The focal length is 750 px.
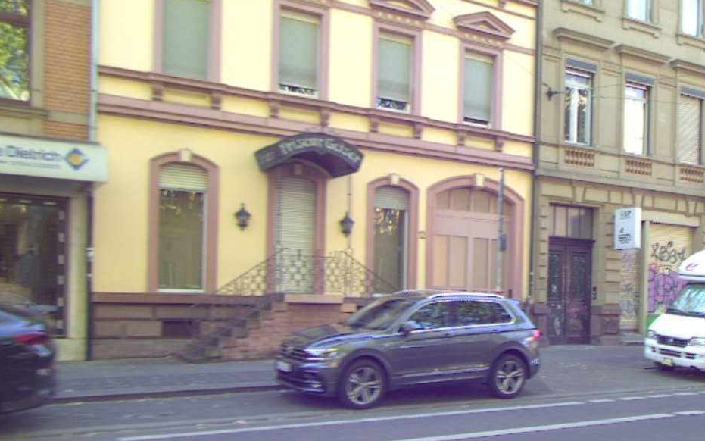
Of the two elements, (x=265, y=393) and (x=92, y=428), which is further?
(x=265, y=393)

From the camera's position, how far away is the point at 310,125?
56.8 ft

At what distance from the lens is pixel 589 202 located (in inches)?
834

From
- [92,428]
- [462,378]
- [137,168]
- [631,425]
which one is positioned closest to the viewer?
[631,425]

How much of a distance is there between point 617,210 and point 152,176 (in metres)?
12.5

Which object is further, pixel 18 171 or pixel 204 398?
pixel 18 171

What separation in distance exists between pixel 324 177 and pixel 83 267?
545 cm

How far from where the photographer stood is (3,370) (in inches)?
340

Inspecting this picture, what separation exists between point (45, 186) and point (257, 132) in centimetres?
437

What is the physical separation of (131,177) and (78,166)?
7.15 ft

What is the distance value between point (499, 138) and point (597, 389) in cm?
855

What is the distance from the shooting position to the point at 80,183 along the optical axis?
48.6 ft

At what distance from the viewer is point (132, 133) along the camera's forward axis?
15.8m

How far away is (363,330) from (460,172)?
9.01 meters

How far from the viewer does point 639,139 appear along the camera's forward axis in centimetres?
2217

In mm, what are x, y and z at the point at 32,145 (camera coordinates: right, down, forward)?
(-5277, -1157, 13270)

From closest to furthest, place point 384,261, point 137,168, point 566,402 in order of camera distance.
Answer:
point 566,402 → point 137,168 → point 384,261

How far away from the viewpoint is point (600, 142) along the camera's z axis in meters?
21.1

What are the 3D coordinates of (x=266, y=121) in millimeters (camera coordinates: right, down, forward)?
(-1826, -2034, 16862)

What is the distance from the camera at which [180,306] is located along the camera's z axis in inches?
623

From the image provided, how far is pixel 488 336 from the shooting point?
11668 millimetres

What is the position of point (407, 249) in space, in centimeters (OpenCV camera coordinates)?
(137, 69, 1835)

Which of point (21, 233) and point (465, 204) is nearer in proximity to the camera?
point (21, 233)
